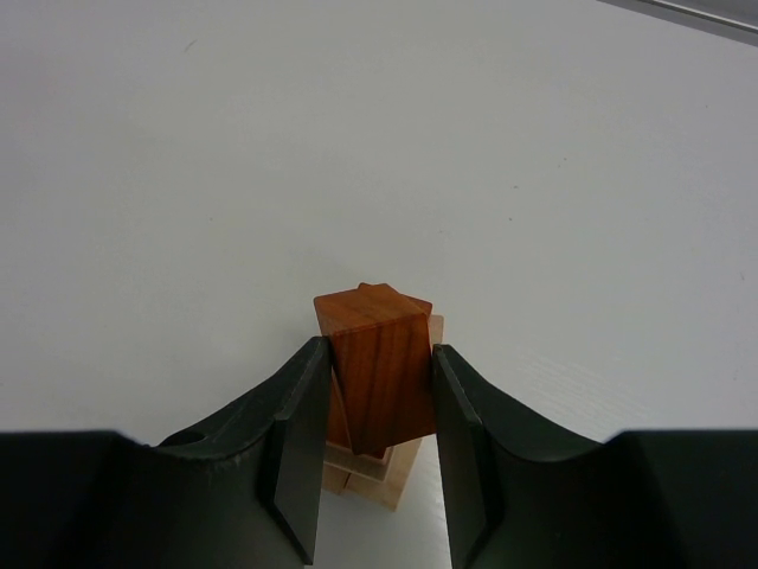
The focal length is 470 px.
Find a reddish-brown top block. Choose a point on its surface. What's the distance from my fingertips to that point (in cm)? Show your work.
Where the fingertips would meet: pixel (378, 358), depth ≈ 14.9 cm
Reddish-brown top block: pixel (374, 326), depth ≈ 13.7 cm
Ahead = object depth − fingertip depth = 13.7 − 14.9 = -1.2 cm
Right of the fingertips ≈ -0.1 cm
Down from the fingertips ≈ -1.1 cm
Straight-line distance = √(ahead² + right² + down²) = √((-1.2)² + (-0.1)² + (-1.1)²) = 1.6 cm
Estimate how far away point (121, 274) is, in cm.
26.2
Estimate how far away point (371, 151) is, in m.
0.298
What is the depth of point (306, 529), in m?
0.102
